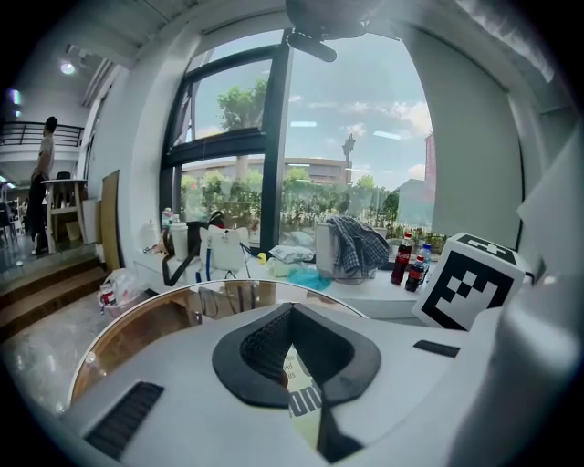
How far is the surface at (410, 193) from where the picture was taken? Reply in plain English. Roughly 635 mm from the viewpoint.
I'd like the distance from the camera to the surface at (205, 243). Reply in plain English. It's 555 mm away.
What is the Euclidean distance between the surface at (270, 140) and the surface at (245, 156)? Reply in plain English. It's about 217 mm.
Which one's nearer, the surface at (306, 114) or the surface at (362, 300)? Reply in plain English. The surface at (362, 300) is nearer the lens.
